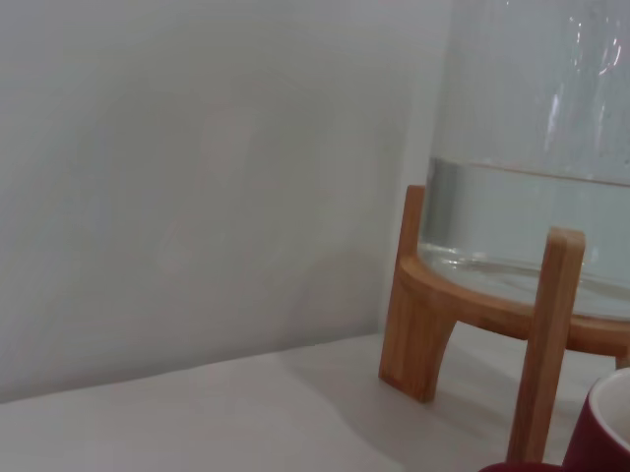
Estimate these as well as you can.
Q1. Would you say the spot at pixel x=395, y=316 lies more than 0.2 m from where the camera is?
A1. yes

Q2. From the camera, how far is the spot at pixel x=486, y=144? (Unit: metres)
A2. 0.305

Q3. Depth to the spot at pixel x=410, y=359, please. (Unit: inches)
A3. 15.9

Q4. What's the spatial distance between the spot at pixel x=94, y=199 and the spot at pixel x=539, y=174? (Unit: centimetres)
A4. 24.3

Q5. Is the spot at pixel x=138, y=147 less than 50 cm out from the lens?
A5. yes

